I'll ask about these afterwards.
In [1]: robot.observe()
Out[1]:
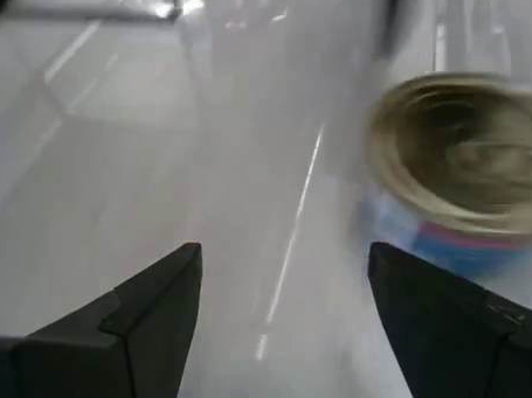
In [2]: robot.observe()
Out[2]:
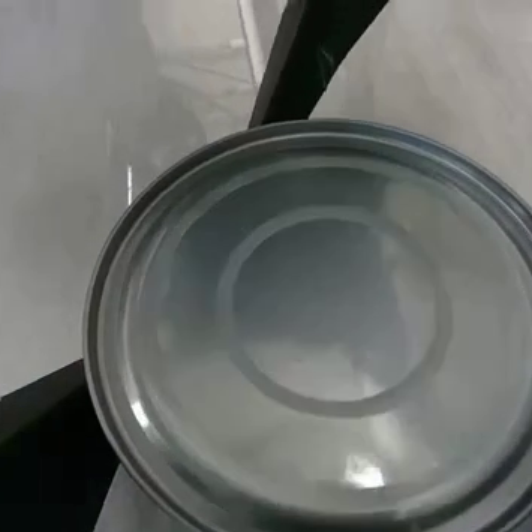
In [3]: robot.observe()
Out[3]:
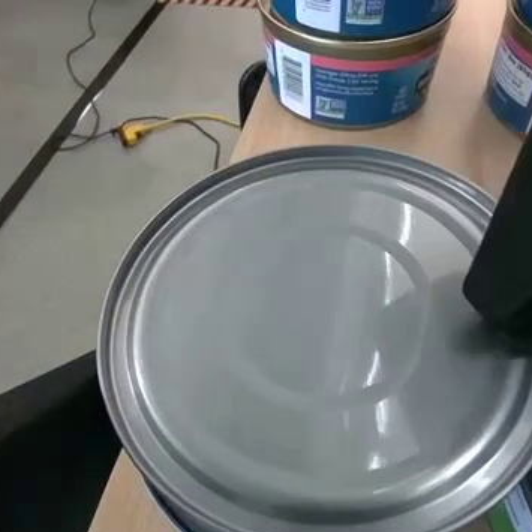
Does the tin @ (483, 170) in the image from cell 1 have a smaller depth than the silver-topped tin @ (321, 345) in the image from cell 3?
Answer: nope
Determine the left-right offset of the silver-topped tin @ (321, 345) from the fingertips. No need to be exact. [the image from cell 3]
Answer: left: 3 mm
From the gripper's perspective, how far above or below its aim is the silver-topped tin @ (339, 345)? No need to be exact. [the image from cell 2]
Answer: up: 18 mm
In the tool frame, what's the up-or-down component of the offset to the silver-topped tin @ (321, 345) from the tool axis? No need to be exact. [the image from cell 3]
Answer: up: 16 mm
